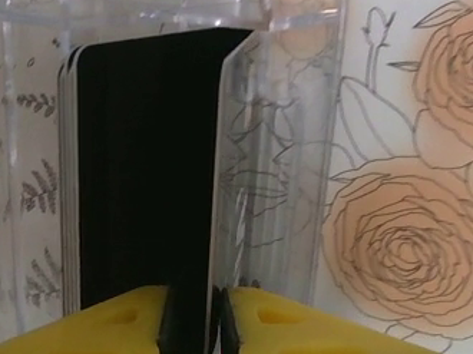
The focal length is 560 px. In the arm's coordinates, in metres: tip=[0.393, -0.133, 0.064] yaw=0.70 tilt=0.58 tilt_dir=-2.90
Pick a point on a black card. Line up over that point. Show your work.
Black card: pixel (149, 179)
Where the gripper would land: (298, 215)
Gap right in the image ≈ -0.013 m
Gap up in the image ≈ 0.020 m
Image right, in the arm's axes = (cos(yaw), sin(yaw)) = (cos(0.70), sin(0.70)) = (0.765, 0.644)
Image up, in the arm's axes = (-sin(yaw), cos(yaw)) = (-0.644, 0.765)
Move = gap right * image right + gap up * image up = -0.013 * (0.765, 0.644) + 0.020 * (-0.644, 0.765) = (-0.023, 0.007) m
New position = tip + move = (0.393, -0.133) + (-0.023, 0.007) = (0.370, -0.126) m
Length of the move = sqrt((-0.023)^2 + 0.007^2) = 0.024 m
Lined up before moving (within 0.02 m)? 0.024 >= 0.02, so no
